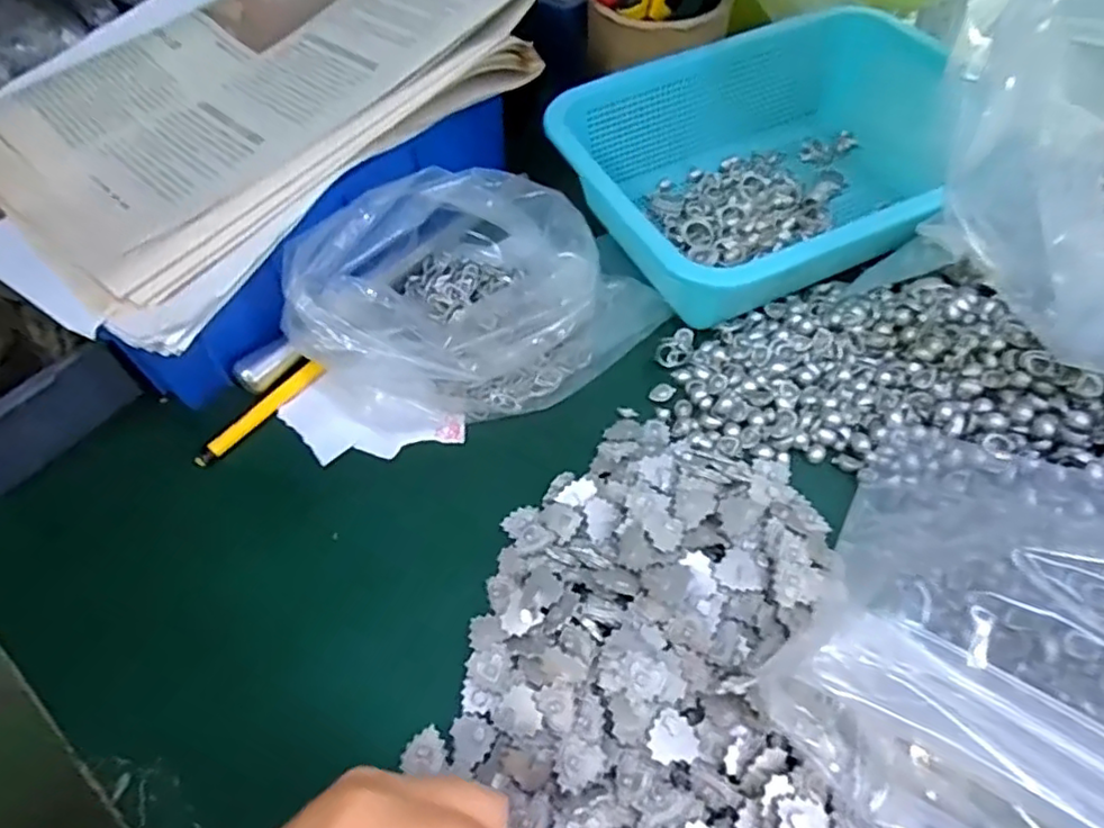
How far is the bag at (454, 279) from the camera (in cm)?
38.0
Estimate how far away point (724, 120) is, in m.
0.404
